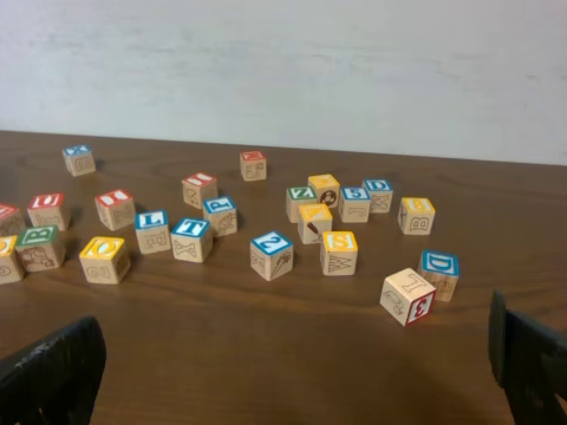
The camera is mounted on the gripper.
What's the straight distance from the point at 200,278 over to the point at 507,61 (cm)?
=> 50.2 cm.
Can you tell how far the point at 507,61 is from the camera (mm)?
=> 521 mm.
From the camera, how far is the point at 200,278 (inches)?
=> 14.0 in.
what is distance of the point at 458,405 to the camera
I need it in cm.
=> 25.3 cm.
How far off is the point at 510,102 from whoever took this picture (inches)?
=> 21.6 in.
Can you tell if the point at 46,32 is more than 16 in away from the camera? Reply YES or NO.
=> YES.
